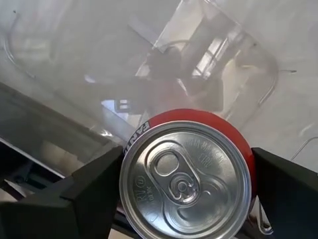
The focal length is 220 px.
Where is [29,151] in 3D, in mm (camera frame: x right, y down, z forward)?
(-108, 26, 184)

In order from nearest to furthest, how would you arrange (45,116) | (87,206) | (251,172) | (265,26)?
(87,206) < (251,172) < (265,26) < (45,116)

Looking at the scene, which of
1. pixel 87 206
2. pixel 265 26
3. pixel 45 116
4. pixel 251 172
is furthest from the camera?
pixel 45 116

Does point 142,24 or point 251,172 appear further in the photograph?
point 142,24

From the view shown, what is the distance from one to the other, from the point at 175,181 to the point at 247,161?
0.03 meters

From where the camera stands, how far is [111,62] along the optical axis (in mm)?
207

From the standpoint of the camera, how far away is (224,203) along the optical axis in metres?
0.09

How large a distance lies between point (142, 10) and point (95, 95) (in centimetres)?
9.0

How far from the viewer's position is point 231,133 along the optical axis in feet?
0.30

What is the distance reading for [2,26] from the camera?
202mm

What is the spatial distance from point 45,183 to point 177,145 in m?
0.18

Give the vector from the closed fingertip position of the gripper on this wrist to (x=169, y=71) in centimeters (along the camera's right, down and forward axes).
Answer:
(-0.6, -6.6, 9.9)

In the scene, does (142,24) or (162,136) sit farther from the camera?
(142,24)

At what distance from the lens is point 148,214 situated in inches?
3.69

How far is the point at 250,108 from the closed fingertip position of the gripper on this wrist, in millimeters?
135

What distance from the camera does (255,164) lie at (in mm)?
95

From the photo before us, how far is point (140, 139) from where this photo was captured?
92 millimetres

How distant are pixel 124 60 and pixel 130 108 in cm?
4.8

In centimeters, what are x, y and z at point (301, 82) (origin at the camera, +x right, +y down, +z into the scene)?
(14.2, -3.7, 20.5)

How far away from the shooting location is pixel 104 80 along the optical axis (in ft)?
0.70

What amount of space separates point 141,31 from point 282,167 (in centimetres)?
16.7

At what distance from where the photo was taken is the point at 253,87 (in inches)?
8.19

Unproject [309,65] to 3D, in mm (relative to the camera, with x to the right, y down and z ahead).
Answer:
(146, -53, 200)

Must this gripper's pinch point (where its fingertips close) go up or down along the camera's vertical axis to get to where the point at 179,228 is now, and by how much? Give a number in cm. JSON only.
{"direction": "down", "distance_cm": 2.7}

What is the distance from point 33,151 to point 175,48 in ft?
0.51

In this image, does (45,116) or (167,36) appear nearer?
(167,36)

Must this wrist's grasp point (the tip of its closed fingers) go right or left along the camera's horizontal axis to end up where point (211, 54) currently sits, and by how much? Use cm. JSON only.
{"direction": "right", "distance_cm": 3.3}
